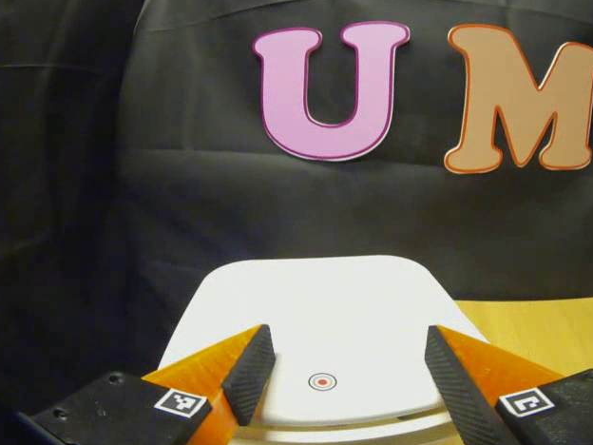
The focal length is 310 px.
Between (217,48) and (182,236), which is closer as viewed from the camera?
(217,48)

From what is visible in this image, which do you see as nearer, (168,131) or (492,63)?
(492,63)

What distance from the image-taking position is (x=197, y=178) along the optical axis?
67.6 cm

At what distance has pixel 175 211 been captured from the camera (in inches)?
28.92

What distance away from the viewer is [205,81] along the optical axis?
0.586m

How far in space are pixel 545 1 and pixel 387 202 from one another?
1.905ft

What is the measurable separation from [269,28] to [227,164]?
34.2cm

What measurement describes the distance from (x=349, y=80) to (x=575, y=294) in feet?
2.455

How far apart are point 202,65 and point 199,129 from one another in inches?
6.72

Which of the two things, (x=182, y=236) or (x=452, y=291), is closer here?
(x=452, y=291)

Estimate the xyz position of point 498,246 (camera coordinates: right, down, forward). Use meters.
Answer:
(0.395, 0.067, 0.499)

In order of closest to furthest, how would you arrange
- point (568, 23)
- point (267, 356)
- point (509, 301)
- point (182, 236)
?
point (267, 356) < point (568, 23) < point (509, 301) < point (182, 236)

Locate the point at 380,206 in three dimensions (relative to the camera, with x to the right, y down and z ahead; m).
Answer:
(0.159, -0.033, 0.555)

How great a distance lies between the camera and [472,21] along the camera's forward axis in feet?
1.121

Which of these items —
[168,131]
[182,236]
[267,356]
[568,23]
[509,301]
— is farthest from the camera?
[182,236]

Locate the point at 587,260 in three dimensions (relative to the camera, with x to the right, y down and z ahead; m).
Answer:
(0.618, 0.122, 0.420)

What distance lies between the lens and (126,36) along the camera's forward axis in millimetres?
573

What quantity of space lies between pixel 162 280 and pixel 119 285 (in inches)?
5.72

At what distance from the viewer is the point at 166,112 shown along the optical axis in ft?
2.123

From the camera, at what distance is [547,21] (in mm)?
274

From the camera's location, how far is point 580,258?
1.408 feet

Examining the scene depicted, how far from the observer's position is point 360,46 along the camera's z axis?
17.05 inches

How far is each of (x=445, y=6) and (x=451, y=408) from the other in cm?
61.3
